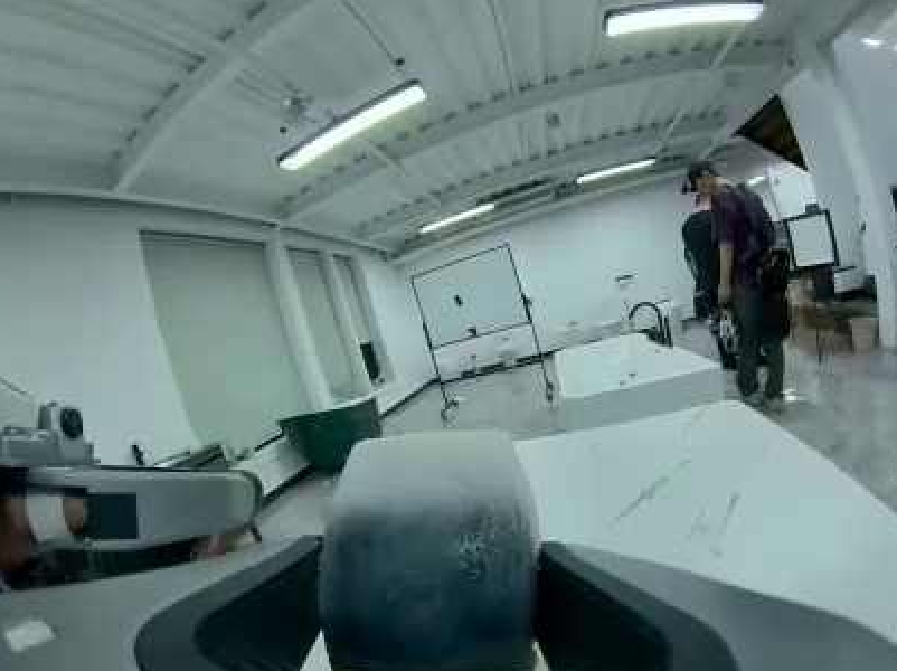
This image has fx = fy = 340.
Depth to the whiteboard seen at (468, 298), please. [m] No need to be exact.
Roughly 3.76 m.

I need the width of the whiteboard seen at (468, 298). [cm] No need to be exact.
116 cm

